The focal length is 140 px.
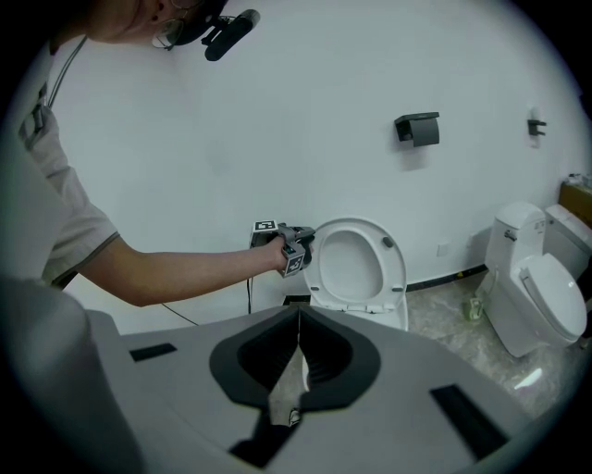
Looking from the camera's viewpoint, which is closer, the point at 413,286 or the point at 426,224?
the point at 426,224

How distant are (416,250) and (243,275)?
0.933 m

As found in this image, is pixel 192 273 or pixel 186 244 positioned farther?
pixel 186 244

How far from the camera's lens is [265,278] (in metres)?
1.058

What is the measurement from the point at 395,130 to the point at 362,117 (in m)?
0.161

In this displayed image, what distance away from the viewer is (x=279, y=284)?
1167 millimetres

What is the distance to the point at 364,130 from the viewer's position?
1.632ft

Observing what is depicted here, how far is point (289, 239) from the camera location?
12.97 inches

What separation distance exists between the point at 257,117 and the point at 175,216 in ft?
2.112

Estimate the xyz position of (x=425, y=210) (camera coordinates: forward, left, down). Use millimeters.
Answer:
(578, -670, -138)

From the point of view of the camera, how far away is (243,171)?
0.748 meters

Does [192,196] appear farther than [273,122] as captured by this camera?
Yes

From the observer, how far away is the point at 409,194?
1.884 ft

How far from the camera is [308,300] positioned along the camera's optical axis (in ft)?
3.887

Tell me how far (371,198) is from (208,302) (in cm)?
98.7

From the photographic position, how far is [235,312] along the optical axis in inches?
29.27

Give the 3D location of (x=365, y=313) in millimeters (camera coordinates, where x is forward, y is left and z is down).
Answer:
(490, -271, 307)
